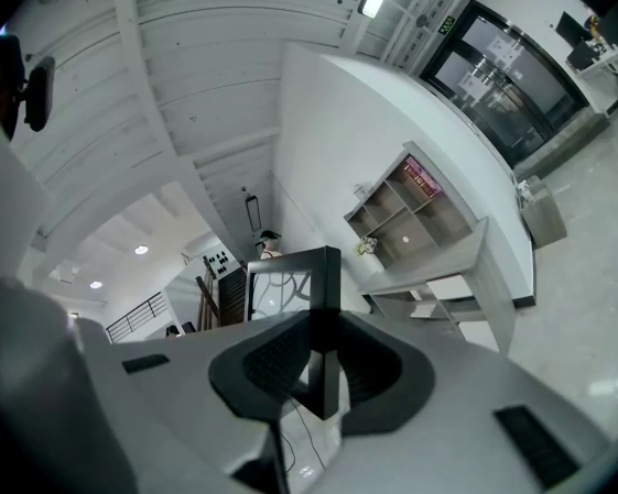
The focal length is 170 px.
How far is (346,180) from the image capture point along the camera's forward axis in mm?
1381

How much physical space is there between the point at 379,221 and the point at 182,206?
533.4 centimetres

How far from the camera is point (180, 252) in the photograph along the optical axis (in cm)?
528.5

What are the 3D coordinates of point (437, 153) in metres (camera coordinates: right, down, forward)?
(0.686, -0.495, 0.655)

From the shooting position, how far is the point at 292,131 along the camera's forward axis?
1.606m

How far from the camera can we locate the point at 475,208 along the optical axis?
2.065 ft

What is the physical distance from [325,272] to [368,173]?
4.103ft

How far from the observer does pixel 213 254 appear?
6.475m

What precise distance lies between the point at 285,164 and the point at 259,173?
2.151 feet

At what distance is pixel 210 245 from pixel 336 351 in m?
7.533

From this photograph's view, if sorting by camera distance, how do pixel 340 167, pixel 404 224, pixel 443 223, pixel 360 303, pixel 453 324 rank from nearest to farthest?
pixel 453 324 → pixel 443 223 → pixel 404 224 → pixel 340 167 → pixel 360 303

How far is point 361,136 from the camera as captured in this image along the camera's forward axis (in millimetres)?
993

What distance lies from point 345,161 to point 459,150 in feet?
2.853

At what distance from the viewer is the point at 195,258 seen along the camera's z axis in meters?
5.833

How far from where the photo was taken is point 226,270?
641.1 cm

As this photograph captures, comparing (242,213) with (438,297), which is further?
(242,213)

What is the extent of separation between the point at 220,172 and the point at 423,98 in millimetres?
2363

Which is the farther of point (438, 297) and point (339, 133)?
point (339, 133)

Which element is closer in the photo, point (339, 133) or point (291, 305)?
point (291, 305)

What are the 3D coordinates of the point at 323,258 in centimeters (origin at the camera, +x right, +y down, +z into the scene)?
(1.0, 0.8, 11.3)

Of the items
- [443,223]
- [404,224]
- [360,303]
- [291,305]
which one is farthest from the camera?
[360,303]

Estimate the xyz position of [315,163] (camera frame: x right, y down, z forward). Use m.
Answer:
(0.059, -0.871, 1.603)

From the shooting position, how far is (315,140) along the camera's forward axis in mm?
1399
